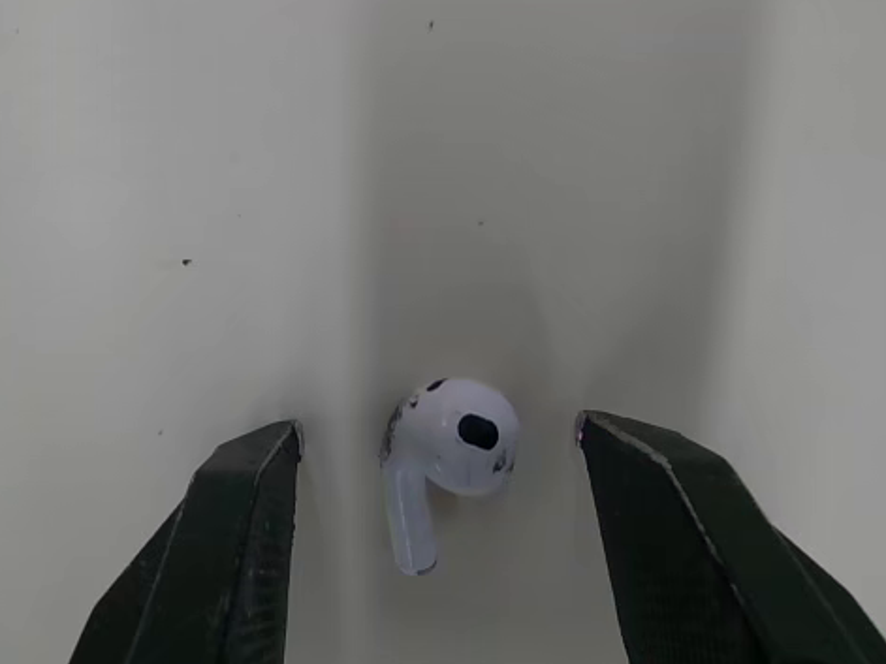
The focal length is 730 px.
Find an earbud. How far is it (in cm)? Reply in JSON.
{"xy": [452, 435], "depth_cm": 9.7}
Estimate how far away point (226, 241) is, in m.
0.097
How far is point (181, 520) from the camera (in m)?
0.072
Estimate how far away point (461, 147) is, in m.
0.094
